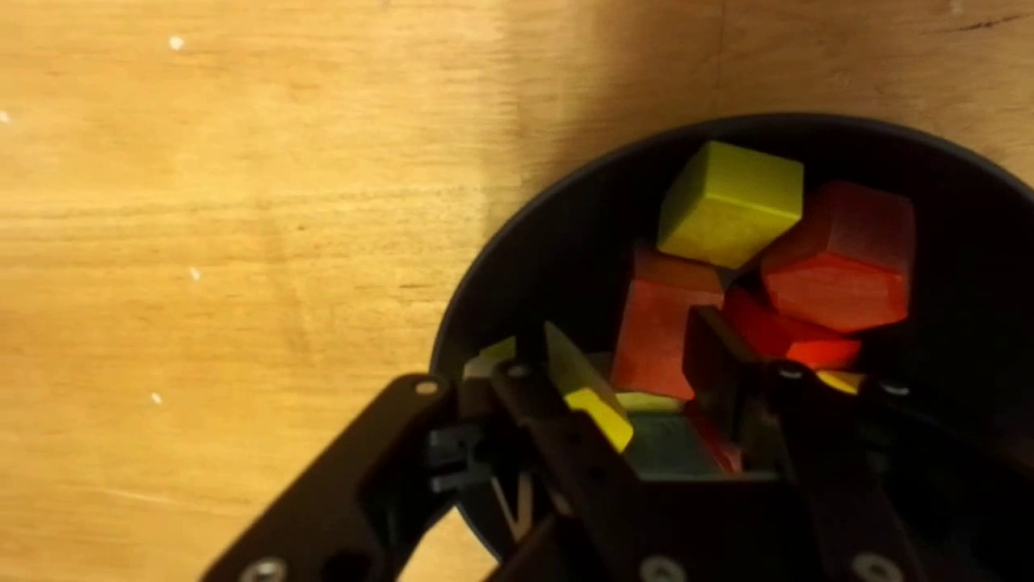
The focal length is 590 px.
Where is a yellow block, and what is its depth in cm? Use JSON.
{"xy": [733, 199], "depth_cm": 15.0}
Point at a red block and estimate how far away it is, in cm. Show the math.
Pixel: (838, 261)
Endpoints: (824, 326), (861, 186)
Size in the image = sqrt((861 - 824)^2 + (326 - 186)^2) = 145 px
True size: about 4.0 cm
Distance = focal length * true size / size in the image = 590 * 4.0 / 145 = 16.3 cm
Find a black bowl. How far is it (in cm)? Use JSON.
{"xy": [946, 342], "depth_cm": 18.2}
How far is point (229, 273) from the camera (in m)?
0.239
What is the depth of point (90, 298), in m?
0.256
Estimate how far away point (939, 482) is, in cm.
10.8
